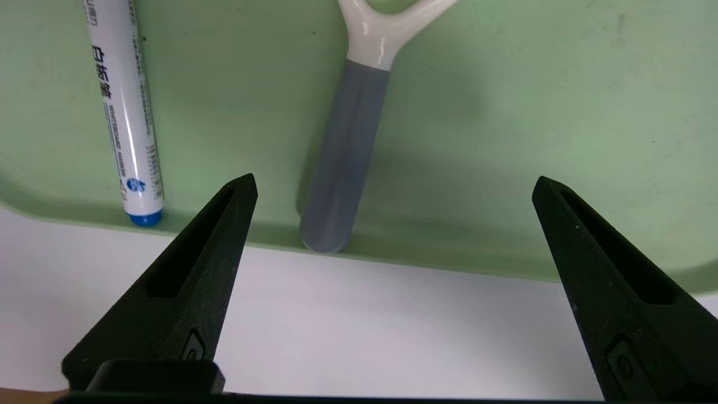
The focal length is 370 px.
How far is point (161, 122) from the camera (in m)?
0.160
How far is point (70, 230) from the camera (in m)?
0.193
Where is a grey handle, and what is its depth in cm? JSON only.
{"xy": [350, 135], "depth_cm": 14.2}
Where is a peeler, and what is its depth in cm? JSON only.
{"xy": [380, 31], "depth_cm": 12.6}
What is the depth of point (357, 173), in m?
0.149
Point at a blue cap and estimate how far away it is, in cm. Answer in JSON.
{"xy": [146, 220], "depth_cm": 16.8}
